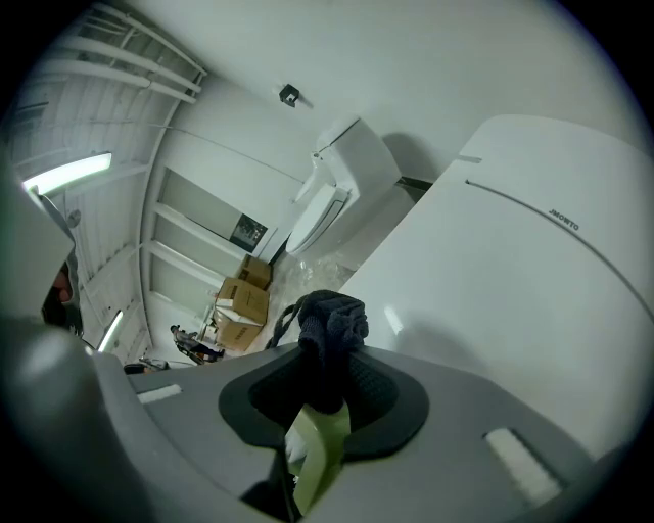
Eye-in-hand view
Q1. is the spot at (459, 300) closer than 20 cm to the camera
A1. Yes.

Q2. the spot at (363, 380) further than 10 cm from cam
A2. No.

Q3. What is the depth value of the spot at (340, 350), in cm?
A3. 9 cm.

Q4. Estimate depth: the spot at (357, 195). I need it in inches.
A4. 25 in.

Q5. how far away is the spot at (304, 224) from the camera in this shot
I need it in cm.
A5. 82 cm.

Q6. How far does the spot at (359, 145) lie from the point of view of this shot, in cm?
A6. 50 cm.

